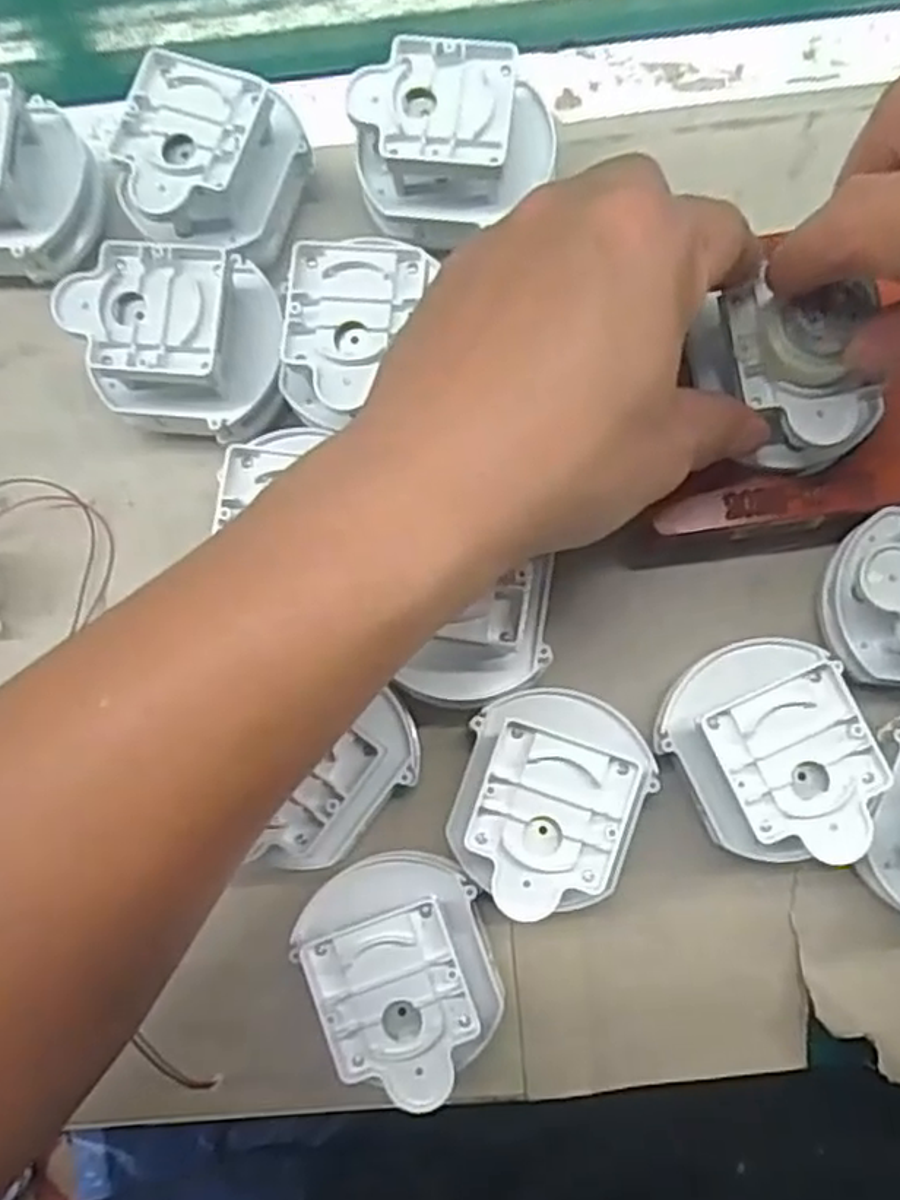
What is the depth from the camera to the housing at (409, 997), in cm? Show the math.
Edges: (401, 851), (403, 1111)
True size parallel to the image plane: about 8.5 cm
Size in the image = sqrt((403 - 401)^2 + (1111 - 851)^2) = 260 px
Focal length: about 910 px
Distance from the camera = focal length * true size / size in the image = 910 * 8.5 / 260 = 29.8 cm
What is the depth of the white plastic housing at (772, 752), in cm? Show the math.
Edges: (656, 751), (882, 751)
True size parallel to the image plane: about 7.4 cm
Size in the image = 882 - 656 = 226 px
Distance from the camera = focal length * true size / size in the image = 910 * 7.4 / 226 = 29.8 cm
